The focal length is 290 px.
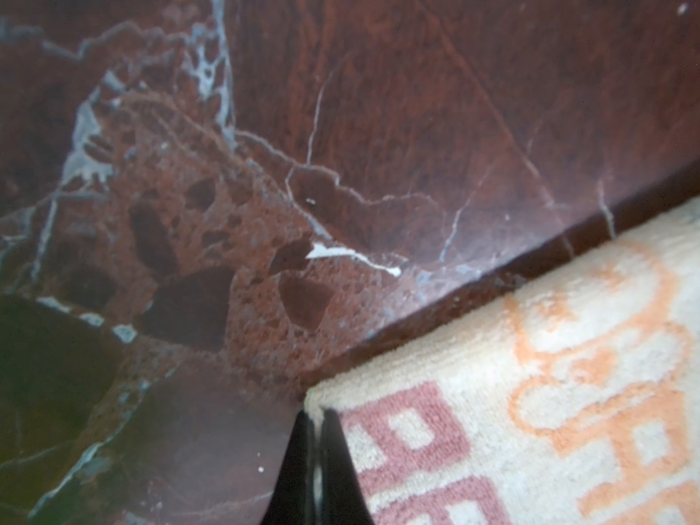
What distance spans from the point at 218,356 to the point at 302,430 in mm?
32

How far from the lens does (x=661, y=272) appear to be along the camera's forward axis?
0.293ft

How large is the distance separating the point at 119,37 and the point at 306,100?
0.145 feet

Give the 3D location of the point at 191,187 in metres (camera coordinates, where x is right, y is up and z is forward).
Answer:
(-0.041, 0.018, 0.073)

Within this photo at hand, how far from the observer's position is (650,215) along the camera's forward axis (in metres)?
0.091

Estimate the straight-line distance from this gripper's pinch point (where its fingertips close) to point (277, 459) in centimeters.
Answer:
2.0

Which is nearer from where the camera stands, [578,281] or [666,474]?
[578,281]

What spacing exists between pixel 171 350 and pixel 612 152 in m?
0.133

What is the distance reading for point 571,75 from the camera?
3.07 inches

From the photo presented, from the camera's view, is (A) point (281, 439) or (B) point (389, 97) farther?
(A) point (281, 439)

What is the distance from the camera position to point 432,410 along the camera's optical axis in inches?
3.70

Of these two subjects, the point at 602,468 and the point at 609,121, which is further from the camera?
the point at 602,468

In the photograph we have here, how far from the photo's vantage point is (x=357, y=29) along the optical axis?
0.225ft

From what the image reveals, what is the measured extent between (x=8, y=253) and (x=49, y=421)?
52 millimetres

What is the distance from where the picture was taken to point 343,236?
3.20 inches

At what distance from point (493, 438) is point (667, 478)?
0.214 feet

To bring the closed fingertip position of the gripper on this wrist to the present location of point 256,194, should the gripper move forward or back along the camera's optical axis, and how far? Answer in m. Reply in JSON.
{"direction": "back", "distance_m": 0.018}

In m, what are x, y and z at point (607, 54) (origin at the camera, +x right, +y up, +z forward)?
(0.061, 0.047, 0.078)

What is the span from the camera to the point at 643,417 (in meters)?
0.103

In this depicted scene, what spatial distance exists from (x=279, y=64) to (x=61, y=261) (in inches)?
2.99

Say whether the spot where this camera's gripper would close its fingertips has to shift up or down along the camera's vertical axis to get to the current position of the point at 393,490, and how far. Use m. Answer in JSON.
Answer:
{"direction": "down", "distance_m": 0.020}

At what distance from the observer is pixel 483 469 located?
0.102 meters

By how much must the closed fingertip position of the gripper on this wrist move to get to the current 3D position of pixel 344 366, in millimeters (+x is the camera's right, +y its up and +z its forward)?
(8, 20, -1)

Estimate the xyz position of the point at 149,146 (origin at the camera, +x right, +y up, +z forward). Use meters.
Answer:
(-0.050, 0.027, 0.069)

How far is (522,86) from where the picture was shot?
7.7 centimetres
